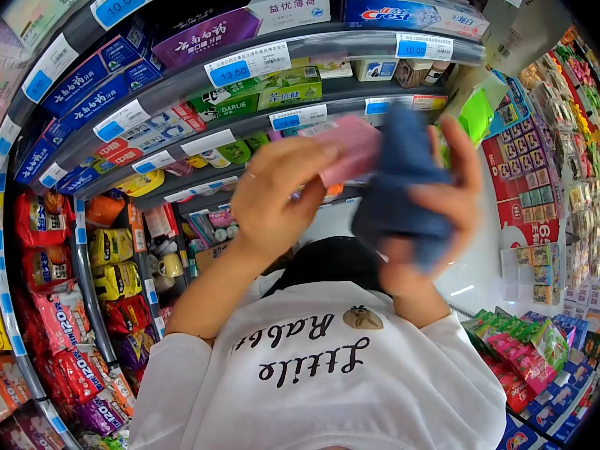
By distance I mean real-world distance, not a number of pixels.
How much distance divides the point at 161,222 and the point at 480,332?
1.499 m

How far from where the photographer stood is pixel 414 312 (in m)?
0.264

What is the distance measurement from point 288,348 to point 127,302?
705 mm

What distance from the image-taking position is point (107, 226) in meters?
0.692

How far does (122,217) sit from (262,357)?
825 mm

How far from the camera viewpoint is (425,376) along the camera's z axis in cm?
17.0

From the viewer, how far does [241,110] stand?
33.1 cm

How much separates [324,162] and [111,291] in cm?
79.9

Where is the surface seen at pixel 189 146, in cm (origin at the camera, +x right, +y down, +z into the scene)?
(-19.5, -14.2, 36.4)

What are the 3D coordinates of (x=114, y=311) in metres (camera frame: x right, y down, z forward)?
(-0.623, 0.296, 0.555)

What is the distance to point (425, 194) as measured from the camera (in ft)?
0.351

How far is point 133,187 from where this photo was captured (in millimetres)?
555

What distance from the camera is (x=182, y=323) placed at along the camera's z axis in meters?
0.262

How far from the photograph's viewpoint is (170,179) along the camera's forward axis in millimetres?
624

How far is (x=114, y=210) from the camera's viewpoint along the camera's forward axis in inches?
26.79

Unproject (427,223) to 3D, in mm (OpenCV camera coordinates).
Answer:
(70, -1, 113)
